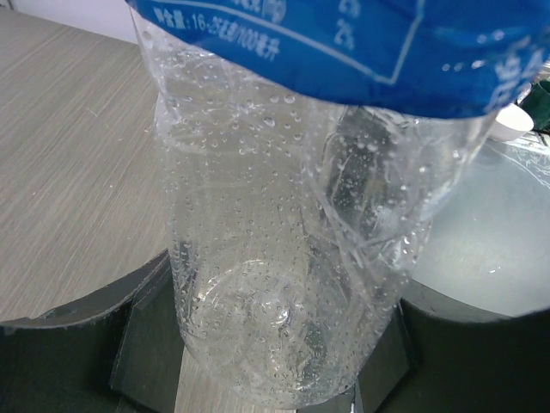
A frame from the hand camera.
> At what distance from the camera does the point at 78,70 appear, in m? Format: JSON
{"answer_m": 0.607}
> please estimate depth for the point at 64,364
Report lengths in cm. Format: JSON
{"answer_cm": 5.7}
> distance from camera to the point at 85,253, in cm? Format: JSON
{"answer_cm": 39.5}
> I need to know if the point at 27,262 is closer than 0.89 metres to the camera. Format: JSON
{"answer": true}
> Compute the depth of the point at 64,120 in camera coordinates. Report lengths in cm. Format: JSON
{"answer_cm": 52.0}
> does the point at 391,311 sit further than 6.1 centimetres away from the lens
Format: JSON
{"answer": true}
